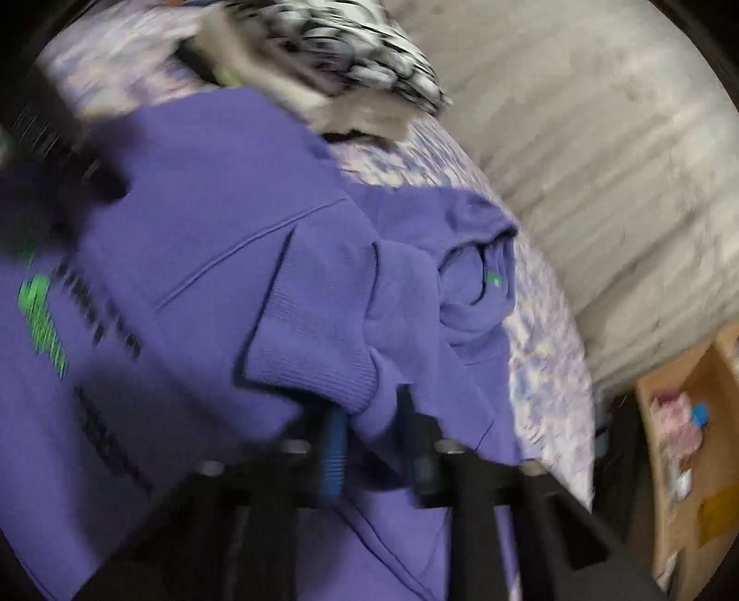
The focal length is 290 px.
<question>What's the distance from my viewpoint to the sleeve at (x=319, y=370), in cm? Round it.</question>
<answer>11 cm.</answer>
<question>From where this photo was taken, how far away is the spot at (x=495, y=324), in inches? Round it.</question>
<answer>11 in.</answer>
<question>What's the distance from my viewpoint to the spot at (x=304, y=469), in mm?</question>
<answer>73 mm.</answer>
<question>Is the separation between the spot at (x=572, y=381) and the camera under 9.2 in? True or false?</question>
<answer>False.</answer>
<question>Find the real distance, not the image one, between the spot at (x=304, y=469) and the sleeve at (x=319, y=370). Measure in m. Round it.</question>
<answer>0.04 m.</answer>
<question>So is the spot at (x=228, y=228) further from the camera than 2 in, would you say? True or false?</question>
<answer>True.</answer>
